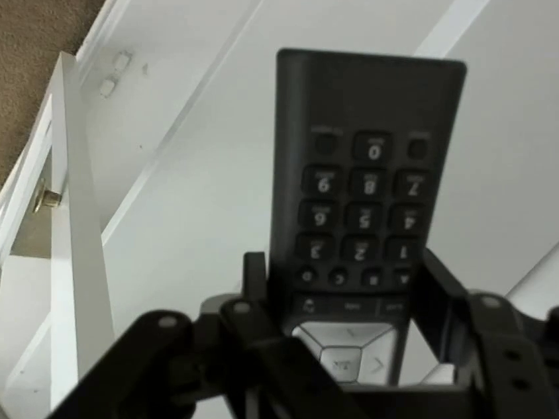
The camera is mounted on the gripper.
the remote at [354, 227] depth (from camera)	134 mm
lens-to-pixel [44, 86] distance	988 mm
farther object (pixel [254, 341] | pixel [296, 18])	pixel [296, 18]
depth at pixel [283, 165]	130 mm
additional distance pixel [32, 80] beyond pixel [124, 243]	353 mm
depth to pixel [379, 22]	582 mm
